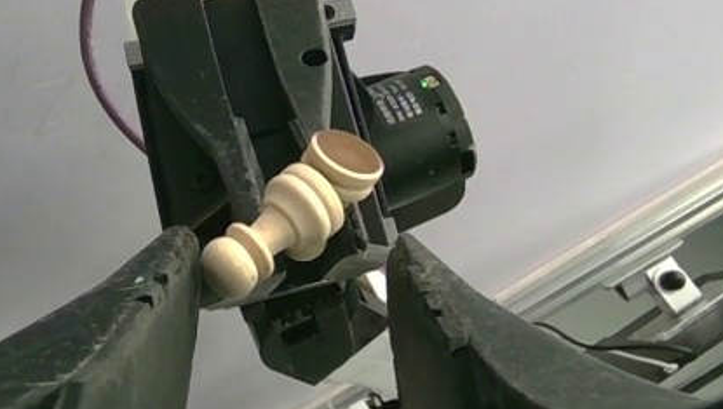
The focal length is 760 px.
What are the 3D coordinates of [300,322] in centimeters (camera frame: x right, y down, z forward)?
(-2.8, 5.3, 34.4)

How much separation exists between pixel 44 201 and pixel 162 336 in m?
0.629

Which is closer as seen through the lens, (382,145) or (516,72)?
(382,145)

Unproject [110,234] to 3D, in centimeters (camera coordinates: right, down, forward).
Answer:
(-23.9, 2.8, 70.3)

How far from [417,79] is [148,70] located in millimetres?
143

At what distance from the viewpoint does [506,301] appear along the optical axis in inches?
32.80

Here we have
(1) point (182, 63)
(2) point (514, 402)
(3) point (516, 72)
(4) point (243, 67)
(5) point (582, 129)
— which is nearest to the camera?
(2) point (514, 402)

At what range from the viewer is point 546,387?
0.076 meters

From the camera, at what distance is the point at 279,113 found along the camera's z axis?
0.768 feet

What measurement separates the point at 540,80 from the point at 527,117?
1.52 inches

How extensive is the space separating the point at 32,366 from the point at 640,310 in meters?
0.863

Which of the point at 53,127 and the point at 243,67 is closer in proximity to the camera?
the point at 243,67

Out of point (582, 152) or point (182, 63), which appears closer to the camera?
point (182, 63)

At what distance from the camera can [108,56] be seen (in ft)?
2.074

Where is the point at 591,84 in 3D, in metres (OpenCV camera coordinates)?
(0.229, -0.121, 0.768)

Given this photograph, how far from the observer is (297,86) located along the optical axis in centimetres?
21.0

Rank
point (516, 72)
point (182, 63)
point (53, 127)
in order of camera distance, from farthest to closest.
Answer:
point (516, 72), point (53, 127), point (182, 63)

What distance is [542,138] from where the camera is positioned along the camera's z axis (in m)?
0.778

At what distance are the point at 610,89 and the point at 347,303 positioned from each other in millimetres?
518

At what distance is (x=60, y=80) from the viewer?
0.628 meters

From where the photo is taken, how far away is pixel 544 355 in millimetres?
88

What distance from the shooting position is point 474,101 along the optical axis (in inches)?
28.96

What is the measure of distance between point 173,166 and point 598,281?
2.295 ft
